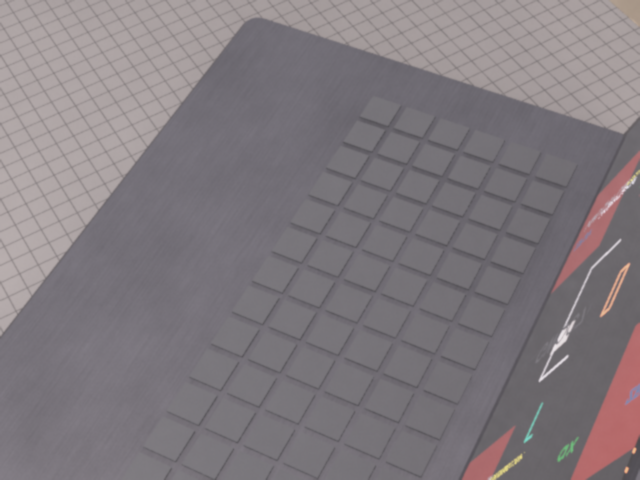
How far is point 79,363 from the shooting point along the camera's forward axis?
0.549m

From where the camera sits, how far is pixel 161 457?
1.701 ft

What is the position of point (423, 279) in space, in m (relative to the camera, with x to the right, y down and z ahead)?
(0.047, 0.018, 0.567)

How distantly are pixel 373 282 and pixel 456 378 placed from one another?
6.2cm

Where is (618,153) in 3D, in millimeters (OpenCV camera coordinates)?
(144, -42, 597)

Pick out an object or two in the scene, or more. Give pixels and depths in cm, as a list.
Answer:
- laptop (341, 288): 56.6 cm

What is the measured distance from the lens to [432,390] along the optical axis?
0.531 m

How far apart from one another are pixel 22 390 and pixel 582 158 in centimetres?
28.8

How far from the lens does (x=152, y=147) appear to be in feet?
2.053

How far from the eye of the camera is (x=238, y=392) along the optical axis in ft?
1.755

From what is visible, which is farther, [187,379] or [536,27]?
[536,27]

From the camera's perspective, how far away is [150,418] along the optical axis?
53.0 cm

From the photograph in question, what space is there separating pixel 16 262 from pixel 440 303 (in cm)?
20.7

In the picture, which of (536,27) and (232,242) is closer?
(232,242)

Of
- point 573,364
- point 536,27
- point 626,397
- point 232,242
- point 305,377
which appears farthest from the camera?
point 536,27

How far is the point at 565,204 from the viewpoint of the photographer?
1.941 ft

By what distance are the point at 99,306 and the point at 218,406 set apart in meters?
0.079

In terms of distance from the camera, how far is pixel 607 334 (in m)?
0.410
